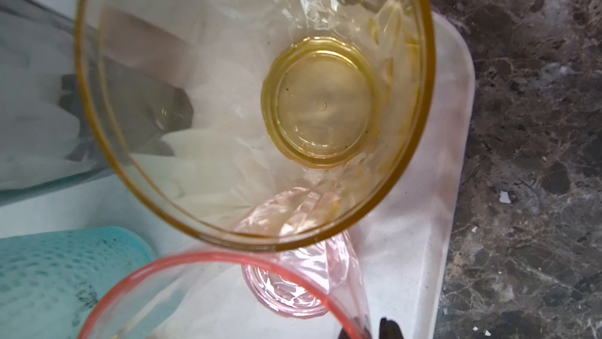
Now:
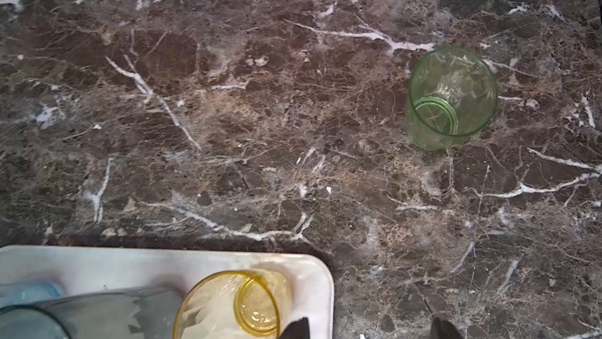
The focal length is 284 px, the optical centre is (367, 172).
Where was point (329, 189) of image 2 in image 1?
out of view
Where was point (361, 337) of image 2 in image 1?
[502, 198]
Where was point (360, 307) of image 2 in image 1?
[508, 142]
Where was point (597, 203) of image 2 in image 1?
out of view
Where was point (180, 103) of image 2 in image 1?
out of view
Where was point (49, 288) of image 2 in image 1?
out of view
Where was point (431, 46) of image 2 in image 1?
out of view
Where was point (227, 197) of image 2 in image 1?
out of view
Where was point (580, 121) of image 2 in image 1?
out of view
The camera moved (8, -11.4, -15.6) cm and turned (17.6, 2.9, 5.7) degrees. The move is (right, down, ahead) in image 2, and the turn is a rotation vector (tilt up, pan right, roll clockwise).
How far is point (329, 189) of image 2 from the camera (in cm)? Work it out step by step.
In image 1: out of view, so can't triangulate
Depth by eye ≈ 33.8 cm
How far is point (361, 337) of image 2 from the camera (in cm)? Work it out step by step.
In image 1: (502, 198)
Lens distortion: small, but non-square pixels can throw off triangulation
Depth by eye ≈ 31.3 cm
